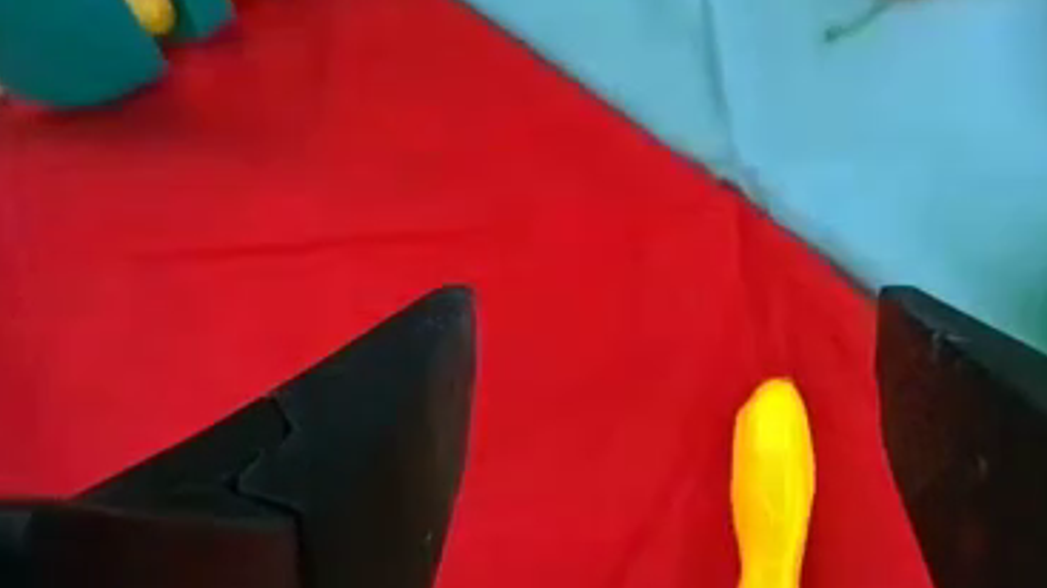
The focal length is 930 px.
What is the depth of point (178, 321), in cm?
23.8
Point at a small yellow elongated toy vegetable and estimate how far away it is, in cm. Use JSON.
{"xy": [768, 523], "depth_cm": 19.3}
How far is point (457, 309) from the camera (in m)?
0.099
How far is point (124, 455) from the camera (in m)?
0.218
